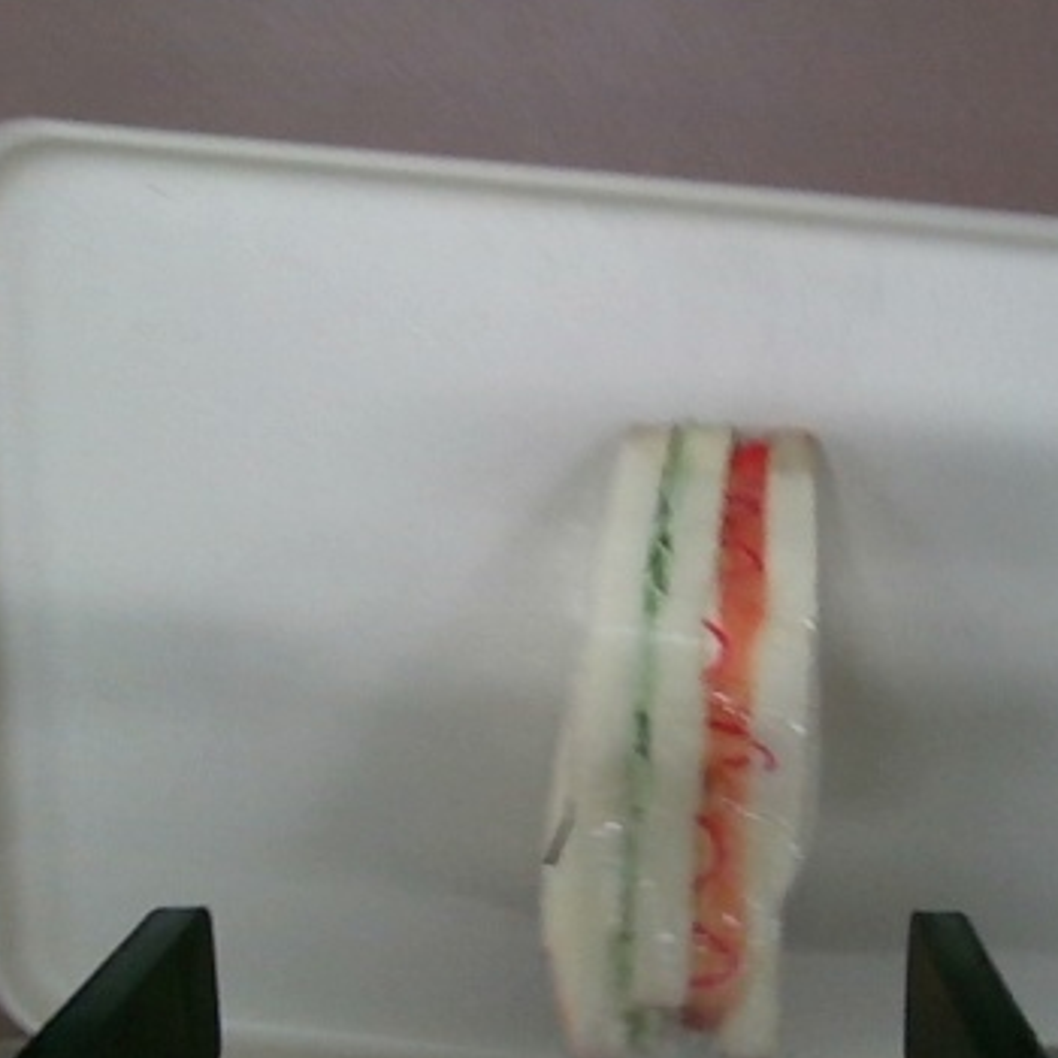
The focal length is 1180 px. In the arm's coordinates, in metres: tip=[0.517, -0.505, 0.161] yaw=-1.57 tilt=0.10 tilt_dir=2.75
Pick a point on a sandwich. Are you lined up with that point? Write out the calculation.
Sandwich: at (681, 751)
Going straight down, the gripper lands at: (618, 668)
Gap right in the picture ≈ 0.015 m
Gap up in the picture ≈ -0.015 m
Picture right, in the arm's axes = (cos(yaw), sin(yaw)) = (cos(-1.57), sin(-1.57)) = (0.001, -1.000)
Picture up, in the arm's axes = (-sin(yaw), cos(yaw)) = (1.000, 0.001)
Move = gap right * picture right + gap up * picture up = 0.015 * (0.001, -1.000) + (-0.015) * (1.000, 0.001) = (-0.015, -0.015) m
New position = tip + move = (0.517, -0.505) + (-0.015, -0.015) = (0.502, -0.520) m
Length of the move = sqrt((-0.015)^2 + (-0.015)^2) = 0.021 m
Lined up (within 0.02 m)? 0.021 >= 0.02, so no
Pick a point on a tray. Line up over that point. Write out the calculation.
Tray: at (228, 415)
Going straight down, the gripper lands at: (618, 668)
Gap right in the picture ≈ -0.102 m
Gap up in the picture ≈ 0.050 m
Picture right, in the arm's axes = (cos(yaw), sin(yaw)) = (cos(-1.57), sin(-1.57)) = (0.001, -1.000)
Picture up, in the arm's axes = (-sin(yaw), cos(yaw)) = (1.000, 0.001)
Move = gap right * picture right + gap up * picture up = -0.102 * (0.001, -1.000) + 0.050 * (1.000, 0.001) = (0.050, 0.102) m
New position = tip + move = (0.517, -0.505) + (0.050, 0.102) = (0.567, -0.403) m
Length of the move = sqrt(0.050^2 + 0.102^2) = 0.114 m
Lined up before moving (within 0.02 m)? 0.114 >= 0.02, so no
